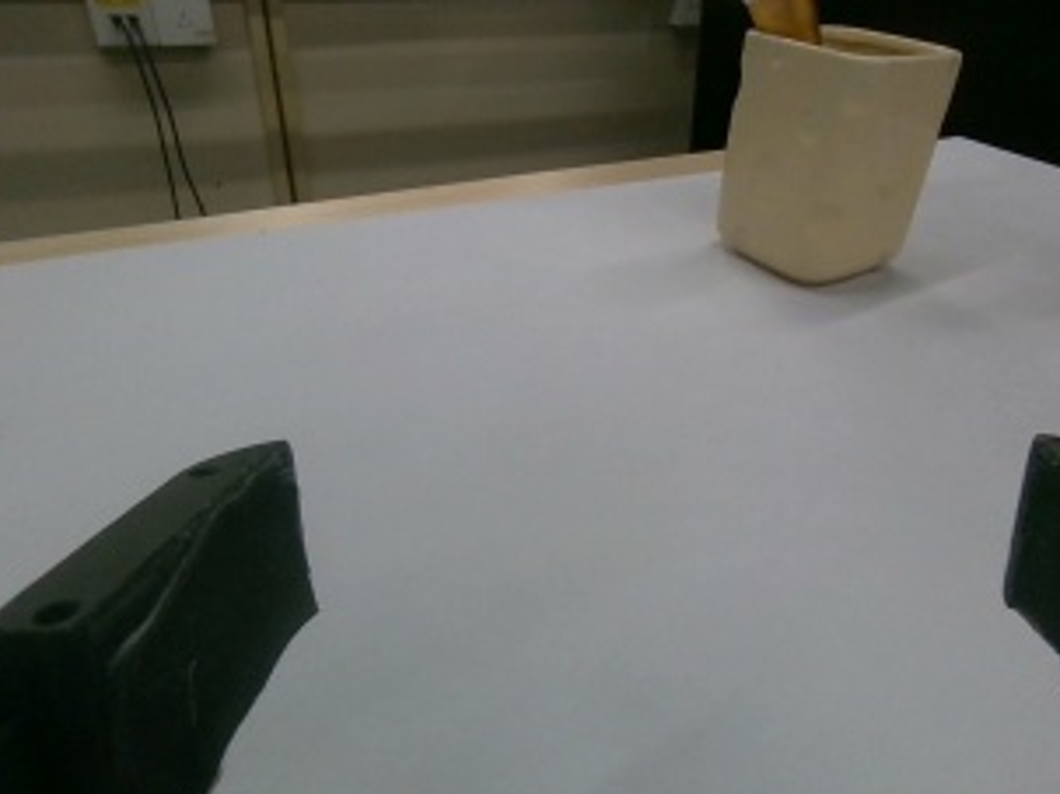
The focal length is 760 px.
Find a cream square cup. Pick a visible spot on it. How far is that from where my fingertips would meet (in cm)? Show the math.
Where the fingertips would meet: at (650, 463), depth ≈ 11.2 cm
Cream square cup: at (830, 148), depth ≈ 34.1 cm
Forward = object depth - fingertip depth = 34.1 - 11.2 = 22.9 cm
Right of the fingertips ≈ 10.4 cm
Down from the fingertips ≈ -12.9 cm
Straight-line distance = √(forward² + right² + down²) = √(22.9² + 10.4² + (-12.9)²) = 28.3 cm
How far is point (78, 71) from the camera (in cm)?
117.0
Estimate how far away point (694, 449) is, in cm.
26.8
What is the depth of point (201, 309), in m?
0.326
